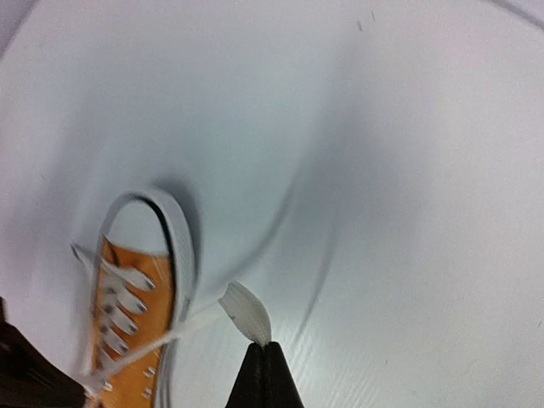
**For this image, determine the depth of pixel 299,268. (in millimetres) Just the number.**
221

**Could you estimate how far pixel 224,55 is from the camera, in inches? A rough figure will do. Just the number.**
10

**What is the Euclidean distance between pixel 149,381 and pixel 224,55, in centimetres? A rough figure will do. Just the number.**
31

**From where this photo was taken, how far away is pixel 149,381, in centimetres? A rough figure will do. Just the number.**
20

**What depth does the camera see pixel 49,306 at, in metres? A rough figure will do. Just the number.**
0.26

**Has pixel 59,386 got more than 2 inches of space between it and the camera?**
yes

